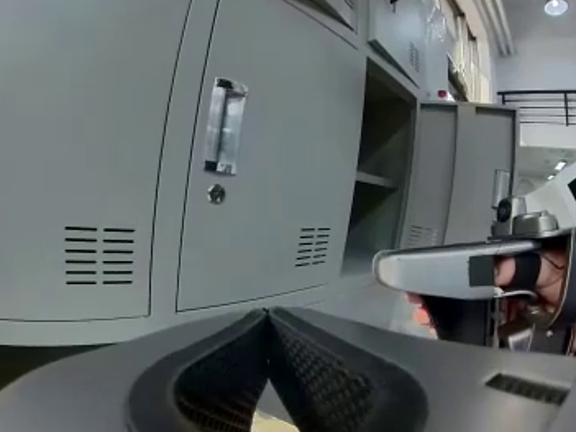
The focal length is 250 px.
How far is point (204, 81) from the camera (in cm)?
25.4
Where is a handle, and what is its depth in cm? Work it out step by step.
Position in the image: (228, 94)
Edges: (217, 173), (231, 81)
Size in the image = √((231 - 217)² + (173 - 81)²) = 93 px
True size ≈ 10.9 cm
Depth = focal length × true size / size in the image = 250 × 10.9 / 93 = 29.3 cm
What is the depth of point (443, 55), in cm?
81.4
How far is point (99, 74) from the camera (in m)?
0.197
